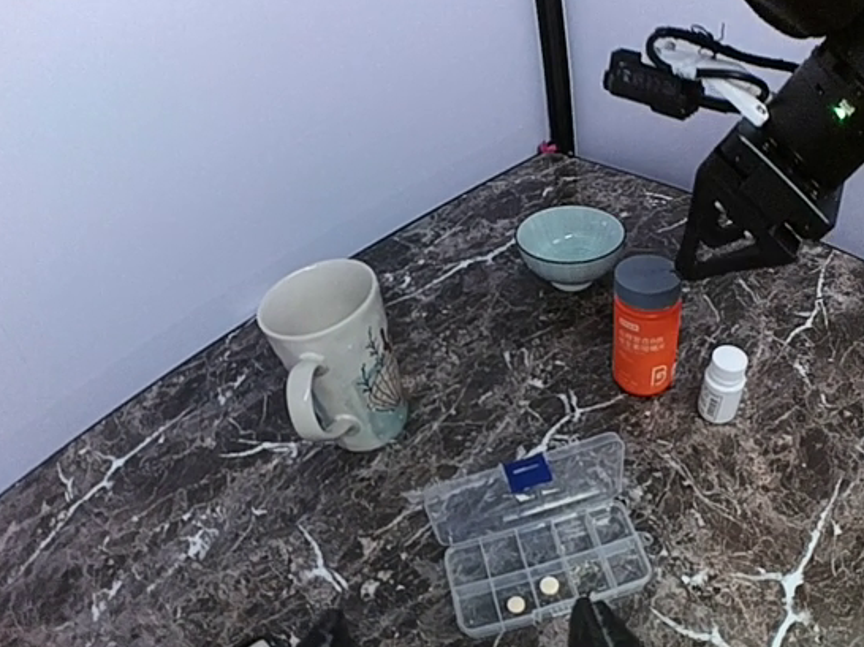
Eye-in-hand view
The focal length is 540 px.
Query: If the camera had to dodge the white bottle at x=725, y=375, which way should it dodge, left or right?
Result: left
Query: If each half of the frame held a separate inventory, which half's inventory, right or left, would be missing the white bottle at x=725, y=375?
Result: left
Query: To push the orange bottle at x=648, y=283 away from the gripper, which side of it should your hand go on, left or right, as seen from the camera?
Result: left
